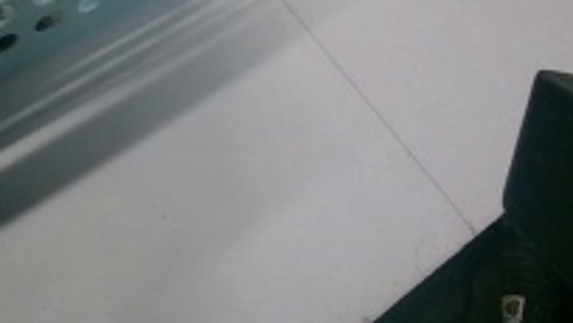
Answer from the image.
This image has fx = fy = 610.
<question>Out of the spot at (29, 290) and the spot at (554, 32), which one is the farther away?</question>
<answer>The spot at (554, 32).</answer>
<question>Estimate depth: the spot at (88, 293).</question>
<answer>16.4 cm.</answer>
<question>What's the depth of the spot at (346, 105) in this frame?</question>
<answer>21.5 cm.</answer>
